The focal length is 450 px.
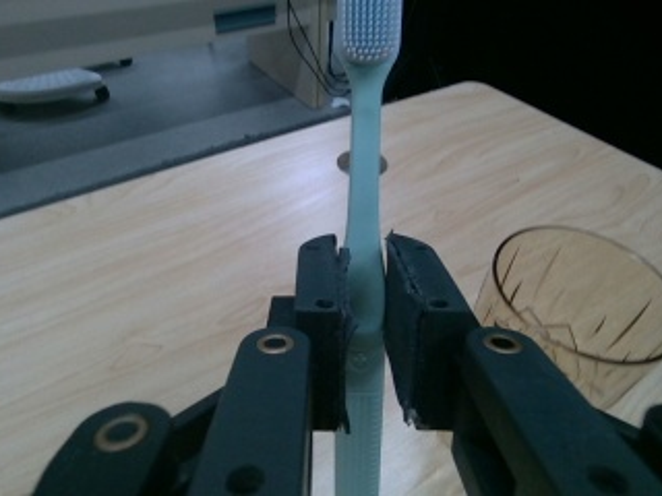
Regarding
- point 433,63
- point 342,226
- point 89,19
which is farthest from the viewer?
point 433,63

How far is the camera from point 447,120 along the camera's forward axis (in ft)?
1.675

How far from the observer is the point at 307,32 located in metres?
1.523

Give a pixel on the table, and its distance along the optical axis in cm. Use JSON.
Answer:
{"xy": [85, 280], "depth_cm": 31.5}

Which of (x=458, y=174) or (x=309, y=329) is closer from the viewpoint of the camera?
(x=309, y=329)

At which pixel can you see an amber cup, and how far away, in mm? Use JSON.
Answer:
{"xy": [592, 311], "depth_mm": 237}

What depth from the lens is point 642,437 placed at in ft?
0.195

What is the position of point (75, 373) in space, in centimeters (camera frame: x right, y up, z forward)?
(-15.3, -7.5, 26.3)

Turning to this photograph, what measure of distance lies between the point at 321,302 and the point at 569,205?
38.9 centimetres

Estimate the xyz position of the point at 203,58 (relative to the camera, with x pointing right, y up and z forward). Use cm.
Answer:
(-57.9, 86.0, 201.4)

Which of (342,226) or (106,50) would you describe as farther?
(106,50)

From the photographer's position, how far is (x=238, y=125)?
160.0 cm

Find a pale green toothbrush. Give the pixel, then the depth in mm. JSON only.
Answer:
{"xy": [365, 207], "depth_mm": 101}

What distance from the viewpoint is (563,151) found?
0.470 meters

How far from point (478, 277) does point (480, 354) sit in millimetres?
278

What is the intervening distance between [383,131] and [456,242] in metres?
0.192

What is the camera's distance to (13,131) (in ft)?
4.979

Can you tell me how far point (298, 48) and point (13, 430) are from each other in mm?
1577

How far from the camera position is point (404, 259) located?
0.095 m

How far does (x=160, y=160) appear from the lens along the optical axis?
1419 mm
